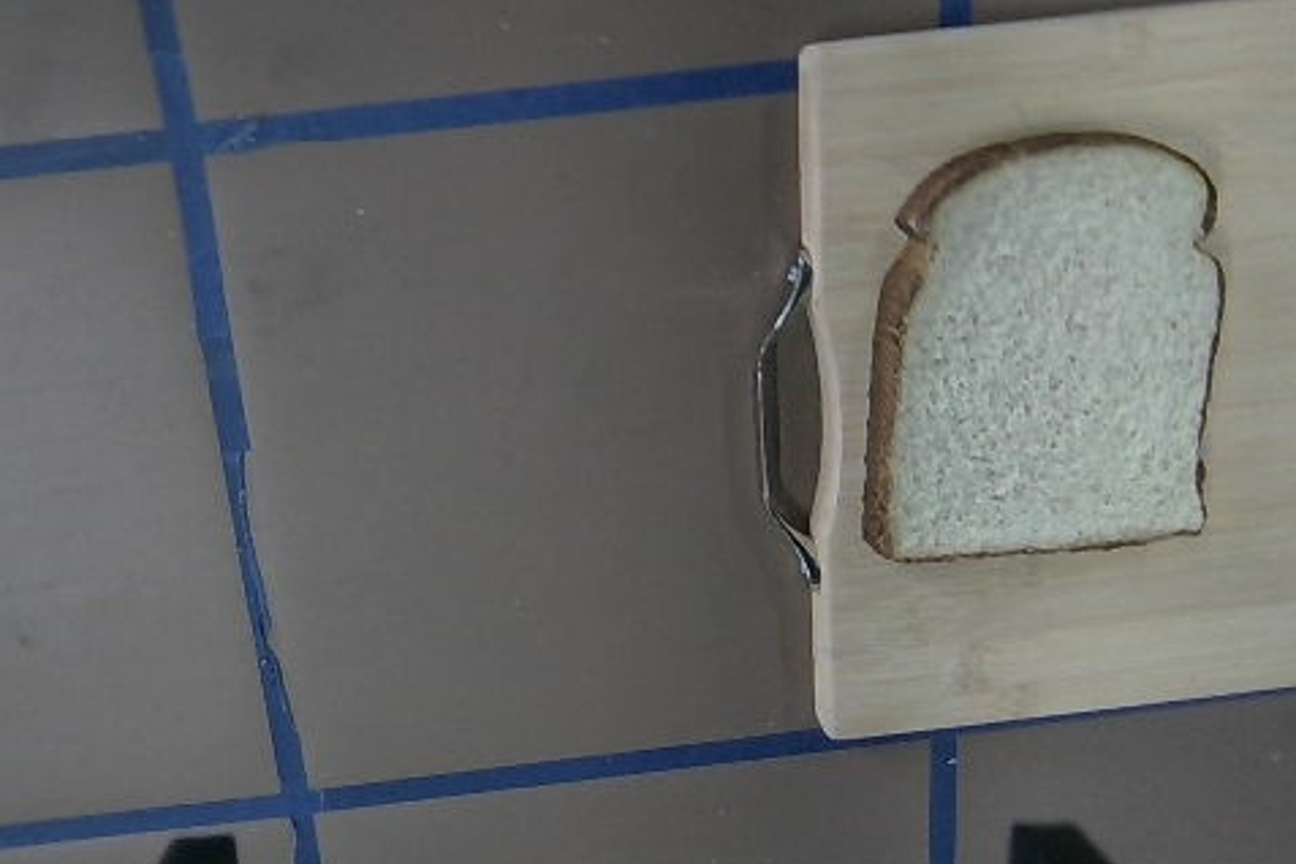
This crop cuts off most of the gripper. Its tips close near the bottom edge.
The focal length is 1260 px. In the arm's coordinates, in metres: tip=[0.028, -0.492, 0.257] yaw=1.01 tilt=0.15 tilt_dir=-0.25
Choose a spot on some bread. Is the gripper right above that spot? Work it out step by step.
Bread: pixel (1050, 300)
Where the gripper would land: (521, 380)
Gap right in the picture: about 0.161 m
Gap up in the picture: about 0.026 m
Picture right, in the arm's axes = (cos(yaw), sin(yaw)) = (cos(1.01), sin(1.01)) = (0.532, 0.847)
Picture up, in the arm's axes = (-sin(yaw), cos(yaw)) = (-0.847, 0.532)
Move = gap right * picture right + gap up * picture up = 0.161 * (0.532, 0.847) + 0.026 * (-0.847, 0.532) = (0.064, 0.150) m
Target = tip + move = (0.028, -0.492) + (0.064, 0.150) = (0.092, -0.342) m
Distance to move = sqrt(0.064^2 + 0.150^2) = 0.163 m
Lined up (within 0.02 m)? 0.163 >= 0.02, so no
